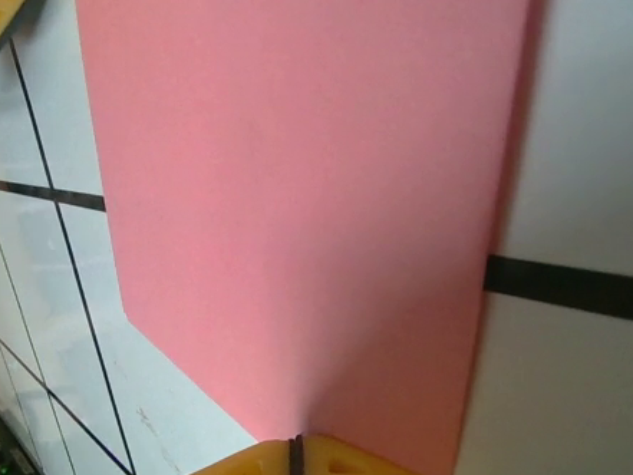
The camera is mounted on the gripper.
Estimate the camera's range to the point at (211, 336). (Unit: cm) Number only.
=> 11.0
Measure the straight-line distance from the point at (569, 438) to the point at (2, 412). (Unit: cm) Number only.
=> 50.0
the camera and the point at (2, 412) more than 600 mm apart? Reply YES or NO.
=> NO
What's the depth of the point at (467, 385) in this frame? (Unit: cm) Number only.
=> 6.4
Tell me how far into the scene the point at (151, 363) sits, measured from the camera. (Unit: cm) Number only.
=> 14.0
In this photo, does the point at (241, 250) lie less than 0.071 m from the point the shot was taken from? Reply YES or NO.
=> NO
